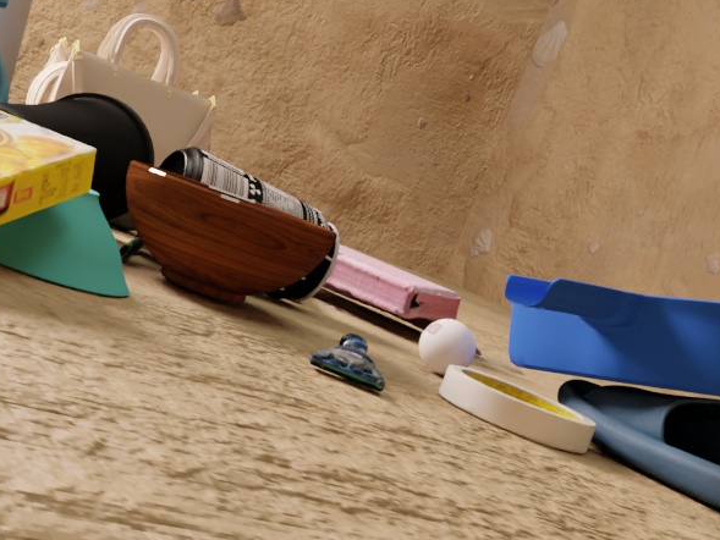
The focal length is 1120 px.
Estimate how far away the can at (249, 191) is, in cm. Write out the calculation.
Edges: (185, 147), (312, 297)
Physical span across the view: about 15.5 cm
Span in the image = sqrt((312 - 185)^2 + (297 - 147)^2) = 197 px
Distance = focal length * physical span / span in the image = 1120 * 15.5 / 197 = 88.1 cm
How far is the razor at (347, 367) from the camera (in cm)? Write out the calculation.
Edges: (311, 355), (384, 386)
Physical span across the view: about 4.7 cm
Span in the image = sqrt((384 - 311)^2 + (386 - 355)^2) = 79 px
Distance = focal length * physical span / span in the image = 1120 * 4.7 / 79 = 66.6 cm
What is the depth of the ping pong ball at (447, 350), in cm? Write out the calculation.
Edges: (417, 347), (477, 347)
Physical span across the view: about 4.3 cm
Span in the image = 477 - 417 = 60 px
Distance = focal length * physical span / span in the image = 1120 * 4.3 / 60 = 80.3 cm
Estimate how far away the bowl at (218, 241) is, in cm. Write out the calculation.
Edges: (125, 182), (331, 255)
Physical span across the view: about 14.8 cm
Span in the image = sqrt((331 - 125)^2 + (255 - 182)^2) = 219 px
Distance = focal length * physical span / span in the image = 1120 * 14.8 / 219 = 75.7 cm
